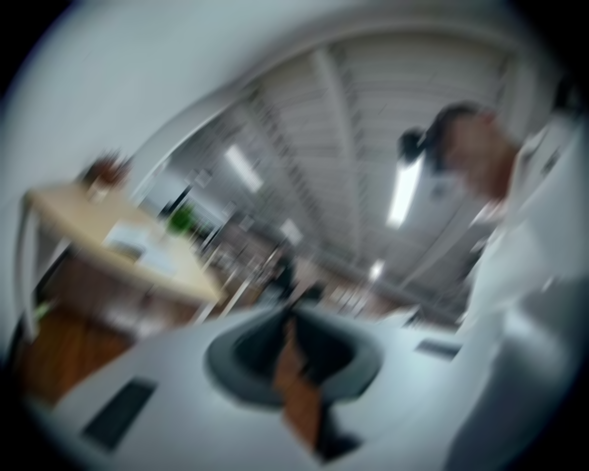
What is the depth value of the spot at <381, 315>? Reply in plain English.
Looking through the camera, the spot at <381, 315> is about 3.71 metres away.

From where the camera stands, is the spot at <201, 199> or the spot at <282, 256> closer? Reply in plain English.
Between the spot at <201, 199> and the spot at <282, 256>, the one that comes first in depth is the spot at <282, 256>.

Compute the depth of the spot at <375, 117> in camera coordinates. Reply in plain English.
The distance from the camera to the spot at <375, 117> comes out to 1.19 metres.

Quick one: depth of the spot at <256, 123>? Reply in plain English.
Looking through the camera, the spot at <256, 123> is about 1.98 metres away.

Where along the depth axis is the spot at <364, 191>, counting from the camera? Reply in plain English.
The z-distance from the camera to the spot at <364, 191> is 2.28 metres.

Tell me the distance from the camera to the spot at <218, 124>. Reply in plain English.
Looking through the camera, the spot at <218, 124> is about 2.80 metres away.

